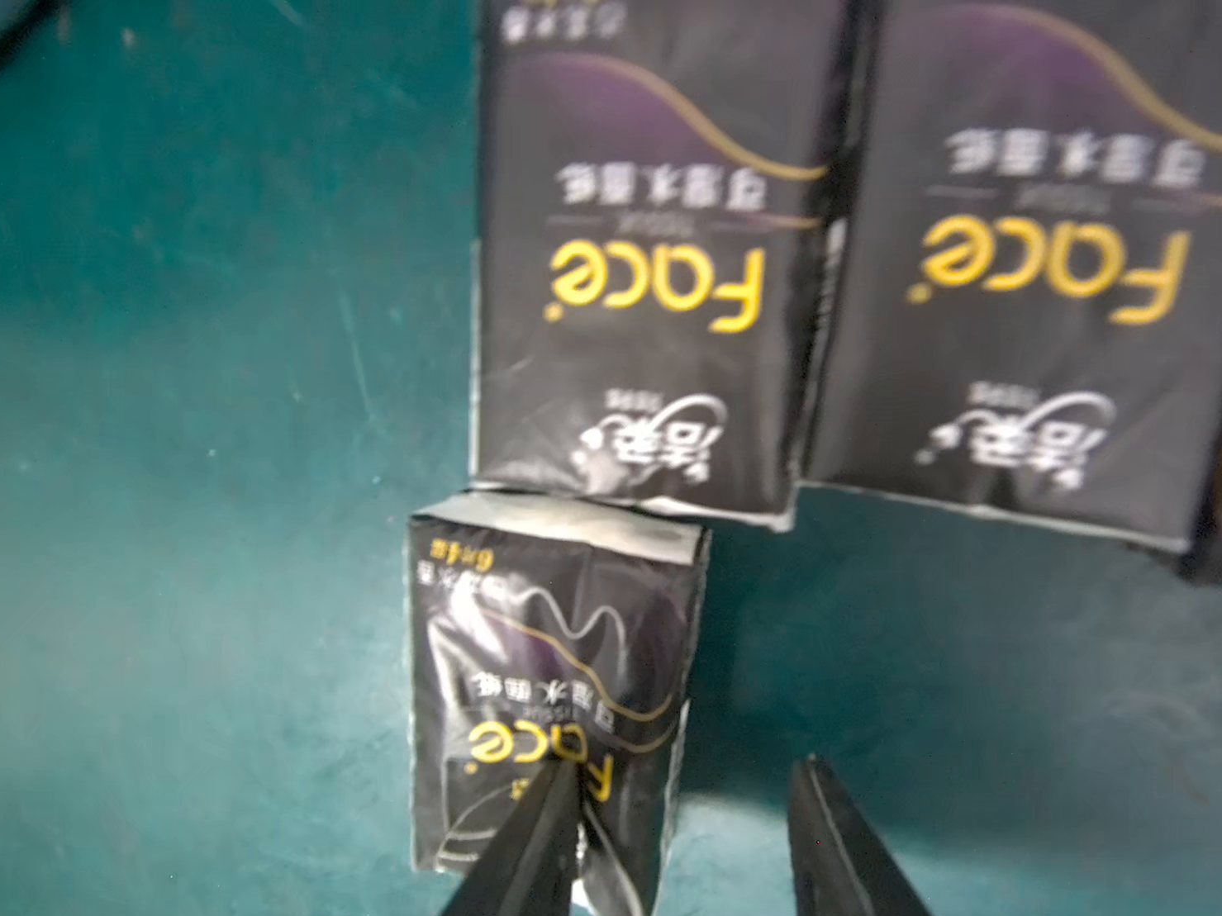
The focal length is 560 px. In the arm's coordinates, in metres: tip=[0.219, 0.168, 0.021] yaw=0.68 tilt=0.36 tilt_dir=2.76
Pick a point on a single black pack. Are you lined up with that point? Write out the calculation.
Single black pack: pixel (549, 653)
Where the gripper would land: (660, 807)
Gap right in the image ≈ -0.015 m
Gap up in the image ≈ 0.030 m
Image right, in the arm's axes = (cos(yaw), sin(yaw)) = (cos(0.68), sin(0.68)) = (0.778, 0.629)
Image up, in the arm's axes = (-sin(yaw), cos(yaw)) = (-0.629, 0.778)
Move = gap right × image right + gap up × image up = -0.015 × (0.778, 0.629) + 0.030 × (-0.629, 0.778) = (-0.031, 0.014) m
New position = tip + move = (0.219, 0.168) + (-0.031, 0.014) = (0.188, 0.182) m
Distance to move = √((-0.031)² + 0.014²) = 0.034 m
Lined up (within 0.02 m)? 0.034 ≥ 0.02, so no
